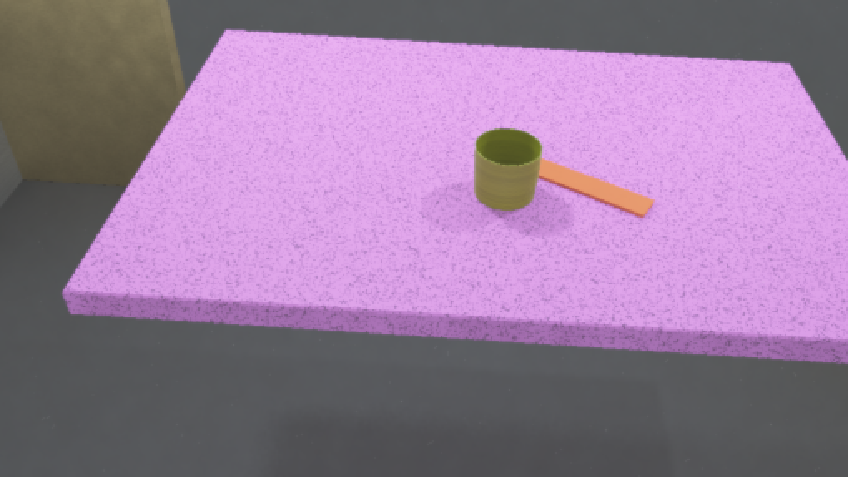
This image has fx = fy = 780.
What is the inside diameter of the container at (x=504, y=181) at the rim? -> roughly 6.6 centimeters
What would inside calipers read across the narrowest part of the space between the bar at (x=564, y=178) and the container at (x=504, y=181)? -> roughly 1.1 centimeters
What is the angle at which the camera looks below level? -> roughly 41 degrees
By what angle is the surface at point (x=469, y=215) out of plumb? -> roughly 90 degrees
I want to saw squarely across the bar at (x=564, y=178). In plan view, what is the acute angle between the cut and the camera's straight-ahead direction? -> roughly 34 degrees
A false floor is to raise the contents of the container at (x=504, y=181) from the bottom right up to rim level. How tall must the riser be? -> roughly 5.0 centimeters
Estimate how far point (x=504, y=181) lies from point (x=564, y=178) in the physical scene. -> roughly 9.4 centimeters
